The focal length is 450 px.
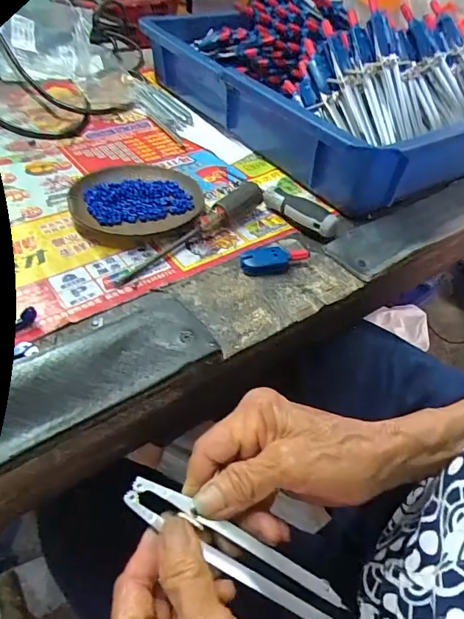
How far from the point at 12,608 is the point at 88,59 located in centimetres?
73.5

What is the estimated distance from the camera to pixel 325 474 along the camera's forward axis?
0.722 feet

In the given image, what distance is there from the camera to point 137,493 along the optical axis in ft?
0.765

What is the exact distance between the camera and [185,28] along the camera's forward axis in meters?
0.608

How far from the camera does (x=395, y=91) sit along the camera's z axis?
441mm

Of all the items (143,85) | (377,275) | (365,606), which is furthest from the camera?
(143,85)

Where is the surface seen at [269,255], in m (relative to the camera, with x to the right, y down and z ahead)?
(0.030, -0.044, 0.361)

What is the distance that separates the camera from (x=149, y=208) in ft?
1.327

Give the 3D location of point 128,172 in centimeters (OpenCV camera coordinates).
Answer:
(-10.2, -13.5, 44.1)

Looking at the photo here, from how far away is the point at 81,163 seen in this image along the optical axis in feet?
1.562

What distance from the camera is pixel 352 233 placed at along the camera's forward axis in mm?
403

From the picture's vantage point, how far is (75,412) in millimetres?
243

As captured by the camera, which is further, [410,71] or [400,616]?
[410,71]

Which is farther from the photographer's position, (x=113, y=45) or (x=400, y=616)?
(x=113, y=45)

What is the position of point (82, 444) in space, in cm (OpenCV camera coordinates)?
(-8.4, 7.6, 25.3)

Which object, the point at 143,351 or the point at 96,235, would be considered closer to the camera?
the point at 143,351

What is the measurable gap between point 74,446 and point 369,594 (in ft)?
0.607

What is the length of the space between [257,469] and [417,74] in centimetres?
44.0

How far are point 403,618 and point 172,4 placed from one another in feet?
4.469

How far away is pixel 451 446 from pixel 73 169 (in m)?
0.420

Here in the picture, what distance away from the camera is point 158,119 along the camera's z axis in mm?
565

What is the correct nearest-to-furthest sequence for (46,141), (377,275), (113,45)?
(377,275), (46,141), (113,45)

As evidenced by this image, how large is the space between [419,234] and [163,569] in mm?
346
